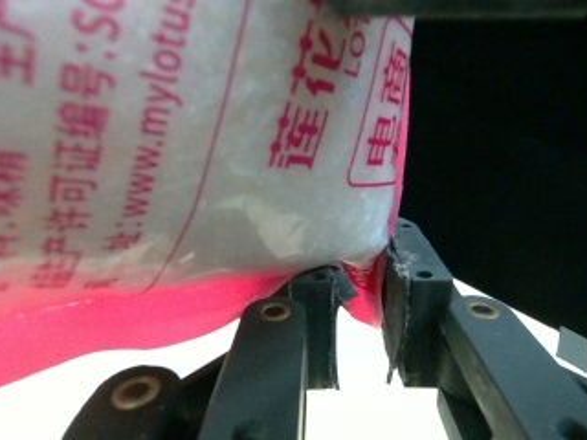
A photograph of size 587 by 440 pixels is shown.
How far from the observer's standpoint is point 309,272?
0.271 ft

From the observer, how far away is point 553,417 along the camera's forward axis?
0.149 feet

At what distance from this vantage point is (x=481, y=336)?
63mm

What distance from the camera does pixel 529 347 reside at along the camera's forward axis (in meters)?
0.060

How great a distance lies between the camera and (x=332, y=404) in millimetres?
172

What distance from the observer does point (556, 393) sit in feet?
0.163

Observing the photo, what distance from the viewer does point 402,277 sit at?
0.077 meters

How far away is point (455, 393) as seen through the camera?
70 mm

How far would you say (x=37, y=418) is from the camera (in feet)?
0.477
